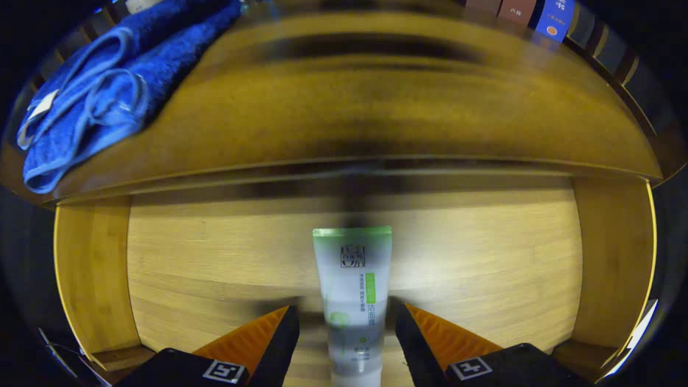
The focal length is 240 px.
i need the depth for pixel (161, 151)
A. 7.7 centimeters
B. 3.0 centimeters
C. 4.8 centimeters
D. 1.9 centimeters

A.

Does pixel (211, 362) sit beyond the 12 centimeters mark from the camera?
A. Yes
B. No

B.

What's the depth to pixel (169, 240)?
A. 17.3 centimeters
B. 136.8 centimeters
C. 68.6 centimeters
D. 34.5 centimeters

A.

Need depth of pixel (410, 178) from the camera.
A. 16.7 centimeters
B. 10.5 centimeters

A.

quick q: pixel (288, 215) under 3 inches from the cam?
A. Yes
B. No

B.

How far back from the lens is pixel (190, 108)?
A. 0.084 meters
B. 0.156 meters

A.

